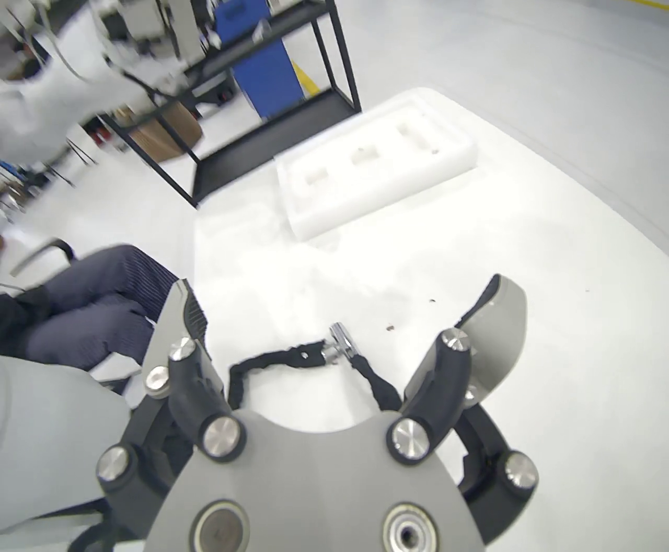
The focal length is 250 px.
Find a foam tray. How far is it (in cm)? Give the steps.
Position in the image: (375, 166)
Edges: (281, 199), (457, 124)
Span in pixels = sqrt((457 - 281)^2 + (199 - 124)^2) = 191 px
Physical span: about 30.5 cm
Depth = focal length * physical span / span in pixels = 250 * 30.5 / 191 = 39.9 cm
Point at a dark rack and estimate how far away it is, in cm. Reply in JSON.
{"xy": [293, 114], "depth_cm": 107.9}
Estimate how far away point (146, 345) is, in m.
0.70
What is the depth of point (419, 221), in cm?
36.2
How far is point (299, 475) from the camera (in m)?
0.05
